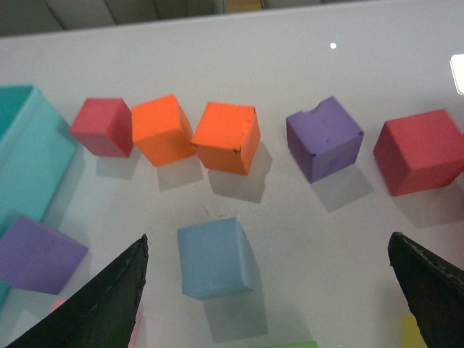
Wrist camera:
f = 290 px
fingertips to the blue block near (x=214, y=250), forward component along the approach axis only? Something like 119 mm.
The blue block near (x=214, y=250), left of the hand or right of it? Left, as far as I can tell.
